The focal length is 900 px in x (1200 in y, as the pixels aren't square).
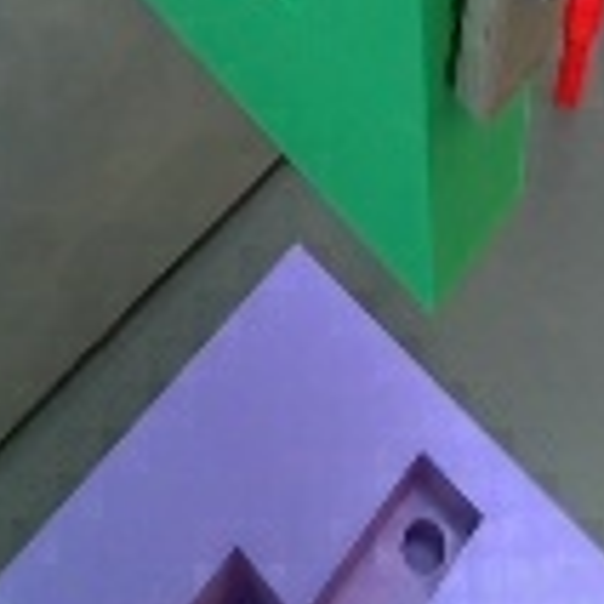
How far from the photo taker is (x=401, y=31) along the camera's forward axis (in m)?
0.135

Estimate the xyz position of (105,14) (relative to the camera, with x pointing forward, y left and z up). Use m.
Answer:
(0.465, 0.103, 0.113)

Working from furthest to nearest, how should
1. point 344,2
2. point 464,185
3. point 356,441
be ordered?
point 356,441, point 464,185, point 344,2

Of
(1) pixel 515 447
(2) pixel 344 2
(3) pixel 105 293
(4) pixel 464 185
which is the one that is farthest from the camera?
(3) pixel 105 293

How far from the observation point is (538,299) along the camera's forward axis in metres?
0.481

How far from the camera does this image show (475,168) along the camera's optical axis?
17.1cm

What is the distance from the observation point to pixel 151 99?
0.481m

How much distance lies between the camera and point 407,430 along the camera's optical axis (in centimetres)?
39.2

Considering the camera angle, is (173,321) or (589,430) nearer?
(589,430)

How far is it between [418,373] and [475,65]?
0.274 meters

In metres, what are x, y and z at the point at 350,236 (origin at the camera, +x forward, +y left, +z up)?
(0.506, -0.028, 0.029)

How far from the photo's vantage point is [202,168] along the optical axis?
1.641ft

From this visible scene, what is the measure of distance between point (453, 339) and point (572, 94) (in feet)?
0.491

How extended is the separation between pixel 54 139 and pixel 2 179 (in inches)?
1.15

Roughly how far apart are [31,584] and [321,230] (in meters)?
0.214

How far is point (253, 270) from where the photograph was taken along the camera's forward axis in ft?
1.641

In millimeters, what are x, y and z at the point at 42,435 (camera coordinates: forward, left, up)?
(462, 128, -49)

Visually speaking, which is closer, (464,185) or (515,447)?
(464,185)

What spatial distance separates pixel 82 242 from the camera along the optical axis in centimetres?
46.9

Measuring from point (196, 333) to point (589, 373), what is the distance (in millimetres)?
206

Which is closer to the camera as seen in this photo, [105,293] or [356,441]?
[356,441]

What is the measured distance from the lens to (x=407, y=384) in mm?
402

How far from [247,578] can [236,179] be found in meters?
0.186
